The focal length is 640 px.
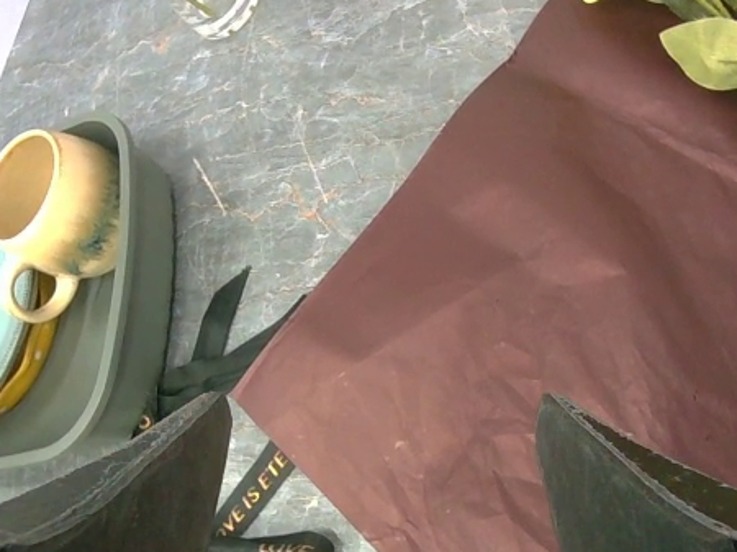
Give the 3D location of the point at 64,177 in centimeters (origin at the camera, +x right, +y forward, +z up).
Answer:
(-20.2, 43.6, 6.5)

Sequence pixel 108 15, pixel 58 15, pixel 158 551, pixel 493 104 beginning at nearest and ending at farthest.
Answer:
1. pixel 158 551
2. pixel 493 104
3. pixel 108 15
4. pixel 58 15

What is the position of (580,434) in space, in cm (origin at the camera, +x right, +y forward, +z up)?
(3.9, 11.3, -2.9)

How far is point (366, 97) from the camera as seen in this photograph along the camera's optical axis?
0.438 meters

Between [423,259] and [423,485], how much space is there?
0.124 m

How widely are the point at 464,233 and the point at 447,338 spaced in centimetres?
6.0

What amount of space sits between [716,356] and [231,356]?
0.948 feet

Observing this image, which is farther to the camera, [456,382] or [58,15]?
[58,15]

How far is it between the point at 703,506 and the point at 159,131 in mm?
534

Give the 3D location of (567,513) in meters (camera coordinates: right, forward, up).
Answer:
(0.039, 0.120, -0.046)

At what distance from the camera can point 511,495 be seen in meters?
0.304

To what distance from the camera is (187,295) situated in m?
0.469

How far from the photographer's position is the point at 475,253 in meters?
0.350

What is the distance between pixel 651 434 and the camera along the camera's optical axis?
282 mm

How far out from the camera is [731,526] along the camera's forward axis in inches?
2.79

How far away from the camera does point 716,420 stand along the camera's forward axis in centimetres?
27.1

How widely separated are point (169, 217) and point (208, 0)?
0.581 feet

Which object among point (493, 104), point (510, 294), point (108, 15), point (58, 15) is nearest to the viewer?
point (510, 294)

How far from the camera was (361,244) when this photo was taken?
0.382m

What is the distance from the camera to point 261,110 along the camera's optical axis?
1.603 ft

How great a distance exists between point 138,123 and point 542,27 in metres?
0.352

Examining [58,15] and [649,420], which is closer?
[649,420]

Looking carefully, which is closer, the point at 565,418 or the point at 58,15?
the point at 565,418
